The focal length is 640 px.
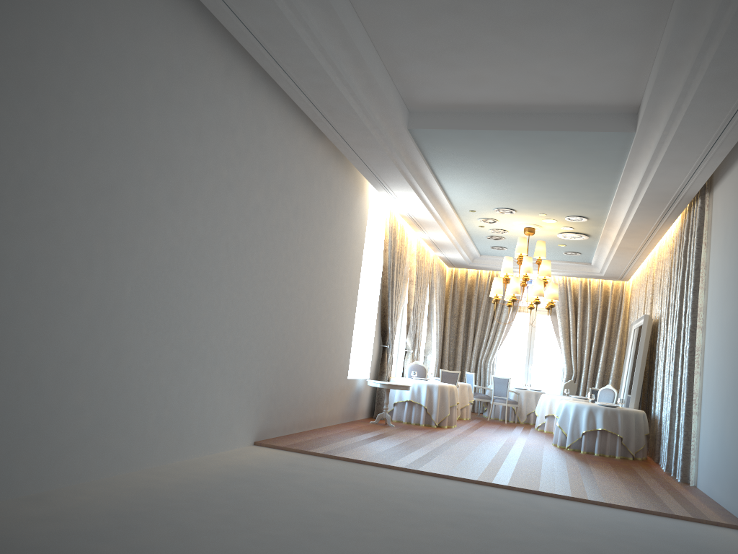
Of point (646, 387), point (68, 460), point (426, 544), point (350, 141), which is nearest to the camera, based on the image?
point (426, 544)

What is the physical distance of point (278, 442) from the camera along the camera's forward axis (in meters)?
7.98

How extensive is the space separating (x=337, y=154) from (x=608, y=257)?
26.0ft

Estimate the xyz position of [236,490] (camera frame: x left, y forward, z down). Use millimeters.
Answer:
(1101, 5319, 1778)

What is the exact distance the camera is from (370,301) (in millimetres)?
12678

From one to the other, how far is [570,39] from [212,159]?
12.4ft

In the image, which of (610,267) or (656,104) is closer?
(656,104)

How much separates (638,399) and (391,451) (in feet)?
19.5

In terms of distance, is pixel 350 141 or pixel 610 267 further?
pixel 610 267

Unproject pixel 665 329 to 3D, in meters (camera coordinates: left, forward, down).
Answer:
(-5.21, 11.22, 0.92)

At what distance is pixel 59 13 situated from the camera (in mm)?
4344

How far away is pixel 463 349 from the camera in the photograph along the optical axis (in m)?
18.6

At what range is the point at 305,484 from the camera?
590 centimetres

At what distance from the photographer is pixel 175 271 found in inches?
232

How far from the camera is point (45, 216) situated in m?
4.38

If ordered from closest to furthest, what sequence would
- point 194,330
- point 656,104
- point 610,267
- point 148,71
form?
point 148,71 → point 194,330 → point 656,104 → point 610,267

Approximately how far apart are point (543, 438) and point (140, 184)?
400 inches

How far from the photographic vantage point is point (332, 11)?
19.2ft

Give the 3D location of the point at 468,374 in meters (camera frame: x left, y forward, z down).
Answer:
(-2.62, 16.78, 2.54)

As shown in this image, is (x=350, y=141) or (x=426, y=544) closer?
(x=426, y=544)

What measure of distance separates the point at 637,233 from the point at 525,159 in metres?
3.79

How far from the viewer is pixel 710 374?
834 cm

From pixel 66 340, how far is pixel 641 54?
5.97m
